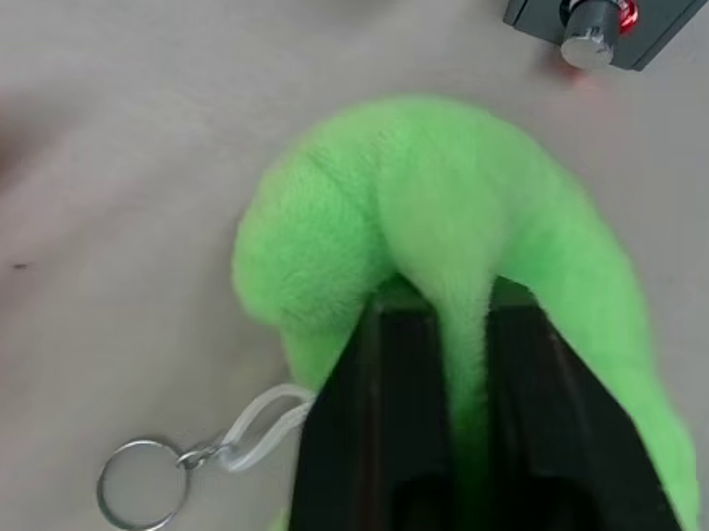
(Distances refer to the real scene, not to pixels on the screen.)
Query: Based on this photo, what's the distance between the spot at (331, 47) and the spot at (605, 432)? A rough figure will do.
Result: 0.11m
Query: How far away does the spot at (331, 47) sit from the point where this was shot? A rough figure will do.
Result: 0.15m
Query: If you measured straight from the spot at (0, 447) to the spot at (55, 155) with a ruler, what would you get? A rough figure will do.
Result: 0.06m
